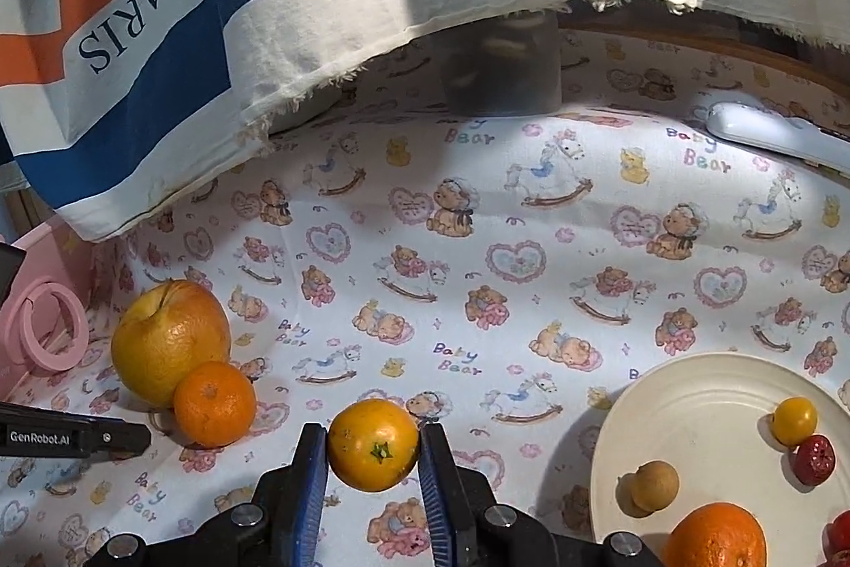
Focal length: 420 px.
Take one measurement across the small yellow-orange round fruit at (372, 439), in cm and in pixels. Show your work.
Physical span ≈ 2.7 cm
Edges: (372, 399), (372, 491)
Apparent span = 491 - 399 = 92 px
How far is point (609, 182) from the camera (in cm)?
18.0
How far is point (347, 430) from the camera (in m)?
0.114
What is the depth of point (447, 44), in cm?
20.4
